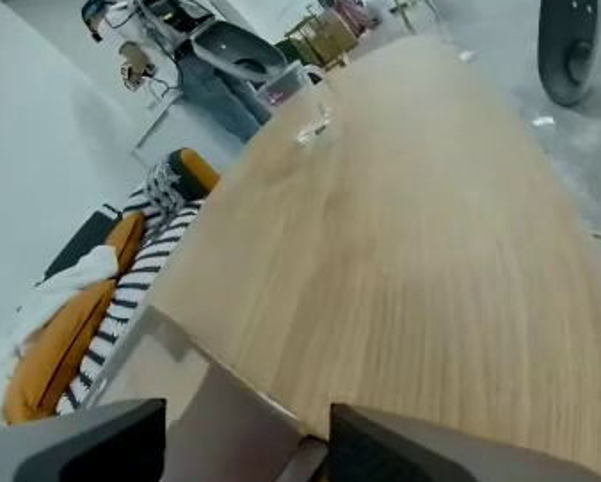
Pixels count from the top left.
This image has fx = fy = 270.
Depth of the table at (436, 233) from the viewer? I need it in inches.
6.3 in
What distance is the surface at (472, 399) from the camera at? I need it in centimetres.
9.0 cm
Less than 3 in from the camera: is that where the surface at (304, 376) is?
nope
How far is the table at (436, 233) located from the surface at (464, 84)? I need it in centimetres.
21.3 cm
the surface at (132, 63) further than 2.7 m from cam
nope
